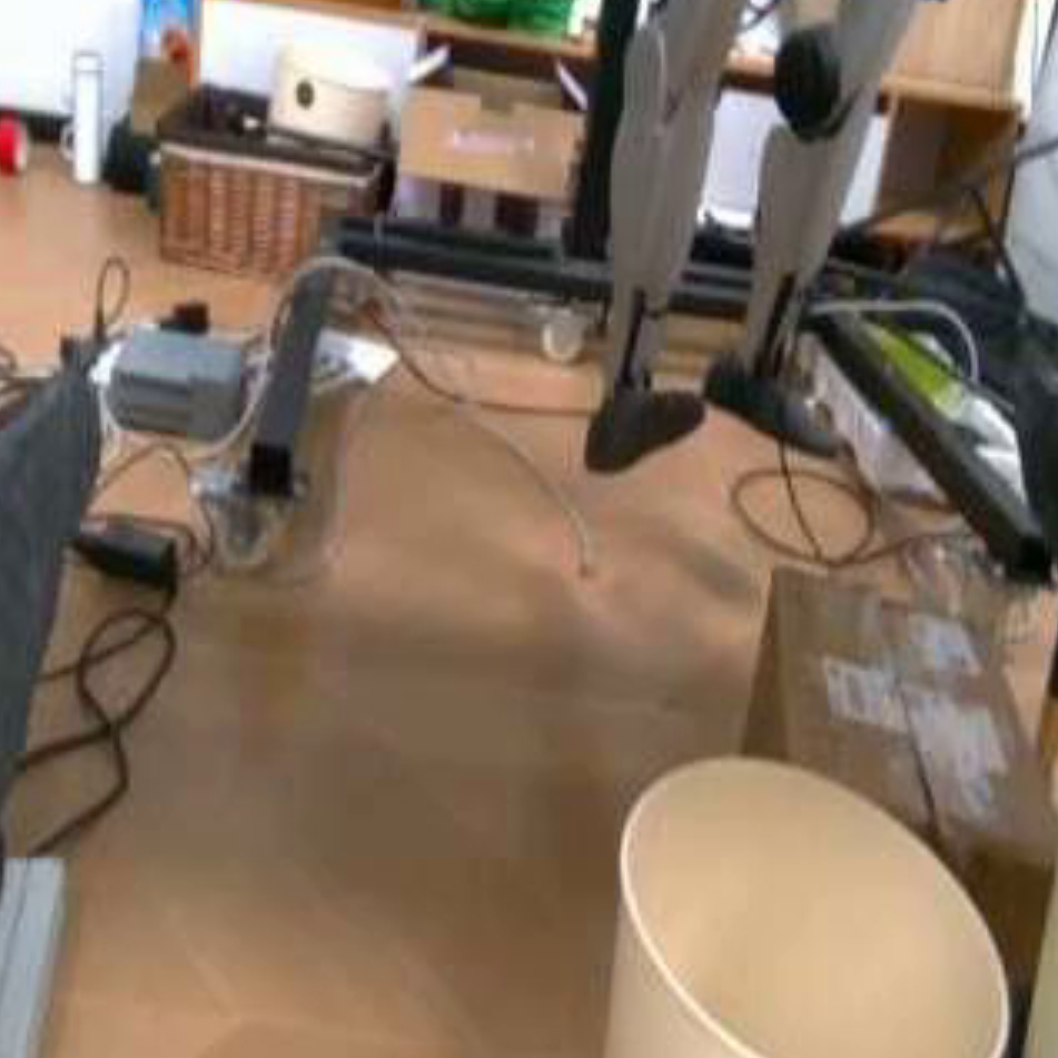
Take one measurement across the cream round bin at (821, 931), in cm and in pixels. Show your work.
True span ≈ 23.3 cm
Opposite edges: (619, 931), (989, 931)
Span in pixels = 989 − 619 = 370 px
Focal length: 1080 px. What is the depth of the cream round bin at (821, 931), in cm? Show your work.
Distance = focal length × true span ÷ span in pixels = 1080 × 23.3 ÷ 370 = 68.0 cm
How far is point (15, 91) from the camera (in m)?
2.687
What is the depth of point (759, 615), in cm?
143.7
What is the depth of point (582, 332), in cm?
203.8
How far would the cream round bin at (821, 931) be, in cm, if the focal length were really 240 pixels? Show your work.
Distance = focal length × true span ÷ span in pixels = 240 × 23.3 ÷ 370 = 15.1 cm
